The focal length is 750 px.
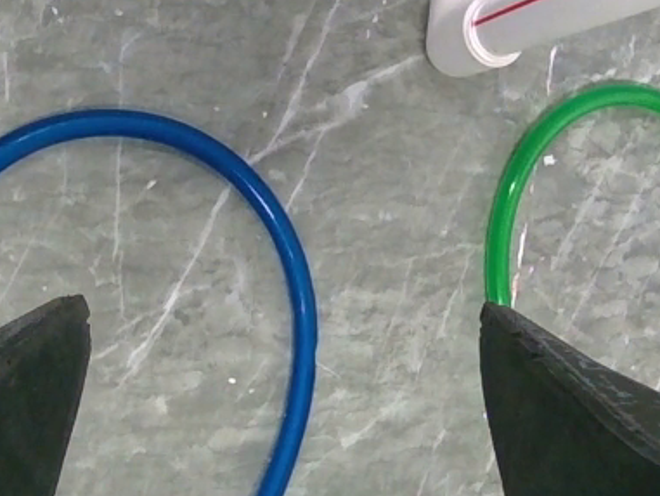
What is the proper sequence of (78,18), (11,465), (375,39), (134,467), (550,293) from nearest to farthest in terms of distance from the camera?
(11,465)
(78,18)
(134,467)
(375,39)
(550,293)

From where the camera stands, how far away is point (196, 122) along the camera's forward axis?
33.9 cm

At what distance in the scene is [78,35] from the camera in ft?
1.041

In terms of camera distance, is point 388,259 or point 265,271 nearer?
point 265,271

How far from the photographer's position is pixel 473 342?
15.86 inches

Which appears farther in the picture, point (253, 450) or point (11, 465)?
point (253, 450)

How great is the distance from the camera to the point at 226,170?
33.8cm

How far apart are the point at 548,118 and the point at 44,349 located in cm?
33.4

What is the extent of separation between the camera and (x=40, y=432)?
12.4 centimetres

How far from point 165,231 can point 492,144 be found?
0.179 meters

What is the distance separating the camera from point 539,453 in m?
0.110

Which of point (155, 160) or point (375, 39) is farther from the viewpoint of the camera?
point (375, 39)

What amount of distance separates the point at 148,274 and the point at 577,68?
0.260m

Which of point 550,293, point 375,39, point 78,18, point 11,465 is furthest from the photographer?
point 550,293

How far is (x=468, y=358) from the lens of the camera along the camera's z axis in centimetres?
40.2

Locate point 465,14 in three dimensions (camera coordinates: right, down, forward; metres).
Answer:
(0.061, -0.105, 0.336)

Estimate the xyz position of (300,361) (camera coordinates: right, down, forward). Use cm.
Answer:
(-1.4, 5.4, 35.8)

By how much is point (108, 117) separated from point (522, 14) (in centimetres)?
17.7

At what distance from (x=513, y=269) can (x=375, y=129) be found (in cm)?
11.1

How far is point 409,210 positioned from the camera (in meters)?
0.383

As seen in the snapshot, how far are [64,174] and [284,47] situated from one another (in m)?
0.117

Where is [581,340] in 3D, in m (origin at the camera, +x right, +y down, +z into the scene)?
(0.143, 0.053, 0.431)

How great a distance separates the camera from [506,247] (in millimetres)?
397
